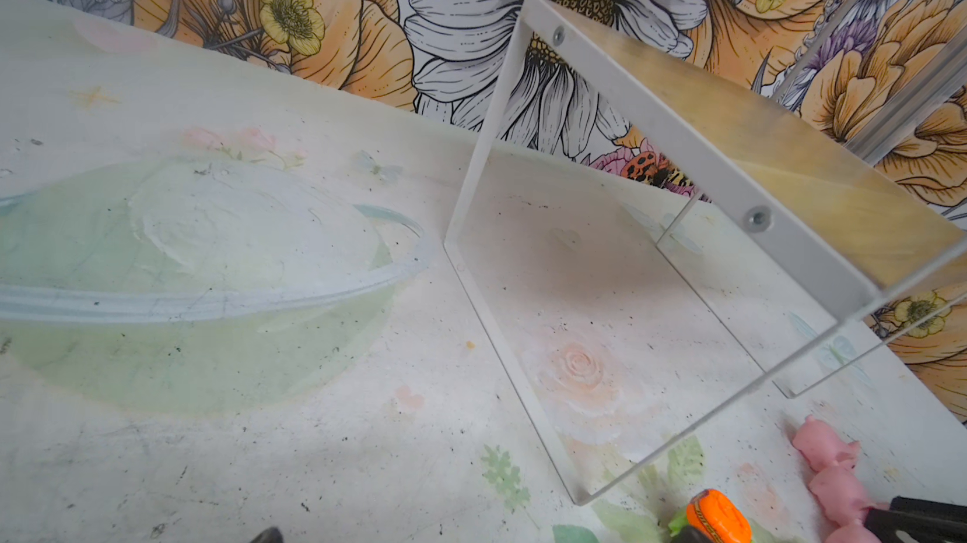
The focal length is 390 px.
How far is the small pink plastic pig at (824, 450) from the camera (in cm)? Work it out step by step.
Actual span ≈ 3.3 cm
Edge pixels: (813, 469), (835, 432)
Span in the image = sqrt((835 - 813)^2 + (469 - 432)^2) = 43 px
Depth = focal length * actual span / span in the image = 390 * 3.3 / 43 = 29.9 cm
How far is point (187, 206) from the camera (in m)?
0.246
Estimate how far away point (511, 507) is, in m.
0.205
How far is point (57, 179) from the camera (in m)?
0.223
